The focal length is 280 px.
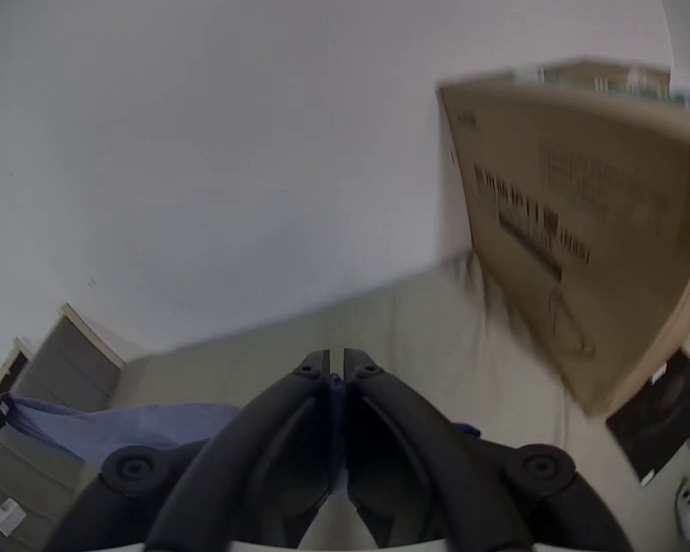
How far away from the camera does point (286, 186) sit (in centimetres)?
65.3

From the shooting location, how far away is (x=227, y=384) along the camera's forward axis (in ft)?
2.453

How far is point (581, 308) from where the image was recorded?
0.342 metres

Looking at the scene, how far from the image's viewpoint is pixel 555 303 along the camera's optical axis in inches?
16.60

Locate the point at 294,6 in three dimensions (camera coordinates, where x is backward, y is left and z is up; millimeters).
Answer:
(-404, 103, 561)

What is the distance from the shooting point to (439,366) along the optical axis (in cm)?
57.8

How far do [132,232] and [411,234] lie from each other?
2.659 ft

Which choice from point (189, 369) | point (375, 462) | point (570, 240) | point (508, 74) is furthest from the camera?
point (189, 369)

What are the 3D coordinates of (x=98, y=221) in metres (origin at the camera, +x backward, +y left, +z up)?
(-0.626, 0.742, 0.136)

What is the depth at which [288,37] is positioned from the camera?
1.463 feet

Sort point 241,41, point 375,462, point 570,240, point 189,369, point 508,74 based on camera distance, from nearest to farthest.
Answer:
point 375,462 → point 570,240 → point 241,41 → point 508,74 → point 189,369

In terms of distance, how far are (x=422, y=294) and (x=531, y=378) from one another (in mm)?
368

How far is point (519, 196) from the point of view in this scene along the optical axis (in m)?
0.426

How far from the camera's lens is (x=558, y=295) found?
40.4 cm

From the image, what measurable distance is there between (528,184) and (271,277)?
0.676 m

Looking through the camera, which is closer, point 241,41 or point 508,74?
point 241,41

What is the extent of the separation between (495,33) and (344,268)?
0.764m

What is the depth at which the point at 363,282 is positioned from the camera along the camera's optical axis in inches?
33.34

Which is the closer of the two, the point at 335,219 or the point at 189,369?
the point at 335,219

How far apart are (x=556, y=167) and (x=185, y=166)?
2.468 ft

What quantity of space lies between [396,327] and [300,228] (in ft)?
1.162

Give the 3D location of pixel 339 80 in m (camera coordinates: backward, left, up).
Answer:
(-0.517, 0.010, 0.424)

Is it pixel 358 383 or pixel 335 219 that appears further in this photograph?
pixel 335 219
